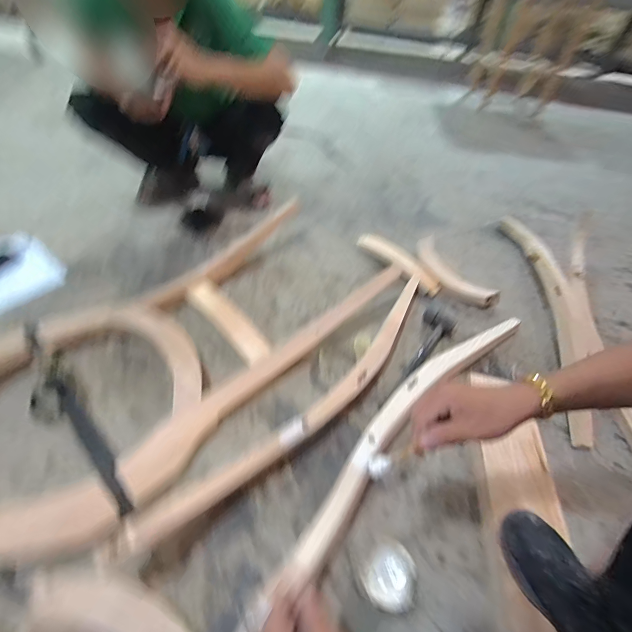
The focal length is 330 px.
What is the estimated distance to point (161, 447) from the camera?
0.58m

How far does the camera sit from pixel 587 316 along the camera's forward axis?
2.759 feet

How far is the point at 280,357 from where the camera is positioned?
0.75 metres

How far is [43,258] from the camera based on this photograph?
37.49 inches

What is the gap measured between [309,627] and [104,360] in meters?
0.65

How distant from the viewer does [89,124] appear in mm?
934

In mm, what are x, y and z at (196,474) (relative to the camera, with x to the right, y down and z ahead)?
(-210, 279, 586)

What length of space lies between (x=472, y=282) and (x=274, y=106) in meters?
0.75

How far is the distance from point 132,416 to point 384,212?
105.9 centimetres

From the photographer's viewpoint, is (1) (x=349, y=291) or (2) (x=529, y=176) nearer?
(1) (x=349, y=291)

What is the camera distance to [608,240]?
120.1 centimetres

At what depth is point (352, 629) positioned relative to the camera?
0.49 metres

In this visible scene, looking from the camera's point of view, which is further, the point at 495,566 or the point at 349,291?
the point at 349,291

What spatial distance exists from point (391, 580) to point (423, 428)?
0.33m

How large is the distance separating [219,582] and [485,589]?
0.42 m

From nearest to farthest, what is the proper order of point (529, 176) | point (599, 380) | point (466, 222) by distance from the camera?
1. point (599, 380)
2. point (466, 222)
3. point (529, 176)

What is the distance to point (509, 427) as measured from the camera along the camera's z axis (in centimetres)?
33.1

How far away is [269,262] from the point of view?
1.02 meters

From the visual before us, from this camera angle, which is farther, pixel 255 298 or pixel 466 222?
pixel 466 222

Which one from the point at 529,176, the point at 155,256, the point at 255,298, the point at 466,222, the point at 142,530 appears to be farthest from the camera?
the point at 529,176

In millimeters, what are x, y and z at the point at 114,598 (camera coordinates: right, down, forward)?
(-277, 389, 461)

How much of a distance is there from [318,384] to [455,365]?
315 mm

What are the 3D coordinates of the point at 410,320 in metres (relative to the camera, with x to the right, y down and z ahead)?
(0.264, 0.011, 0.922)
